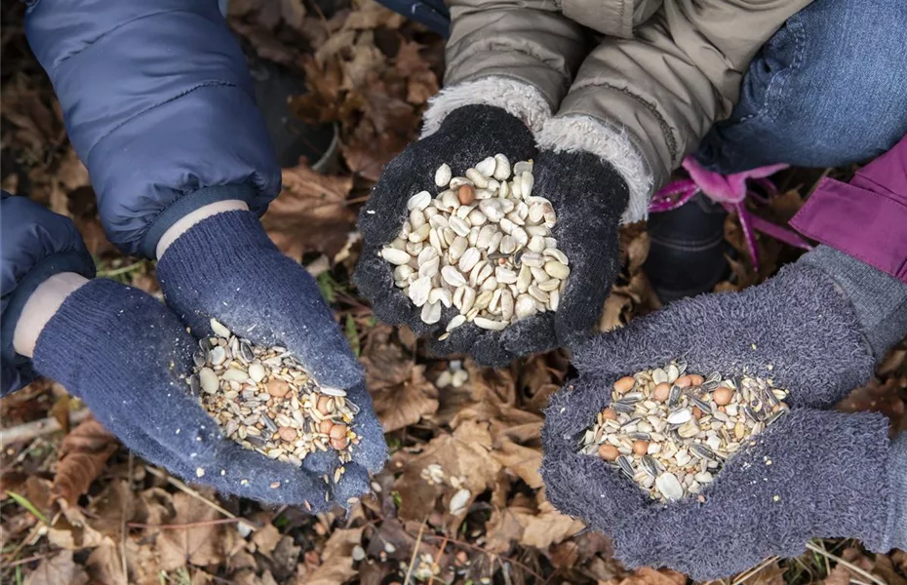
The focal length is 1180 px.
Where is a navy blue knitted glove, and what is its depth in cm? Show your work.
Pixel: (157, 396)
Edges: (58, 311), (324, 507)
Apparent size = √((324 − 58)² + (507 − 311)²) = 330 px
Actual size ≈ 15.9 cm
Distance = focal length × actual size ÷ apparent size = 1180 × 15.9 ÷ 330 = 56.9 cm
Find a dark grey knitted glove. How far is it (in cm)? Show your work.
Pixel: (572, 232)
Edges: (364, 209), (615, 252)
Apparent size = √((615 − 364)² + (252 − 209)²) = 255 px
Actual size ≈ 13.0 cm
Distance = focal length × actual size ÷ apparent size = 1180 × 13.0 ÷ 255 = 60.2 cm
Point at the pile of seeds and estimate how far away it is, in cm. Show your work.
Pixel: (681, 426)
Edges: (583, 451), (786, 395)
Apparent size = √((786 − 583)² + (451 − 395)²) = 211 px
Actual size ≈ 10.8 cm
Distance = focal length × actual size ÷ apparent size = 1180 × 10.8 ÷ 211 = 60.4 cm
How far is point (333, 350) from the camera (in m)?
0.578
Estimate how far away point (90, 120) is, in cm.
60.2
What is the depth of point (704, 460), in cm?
59.9
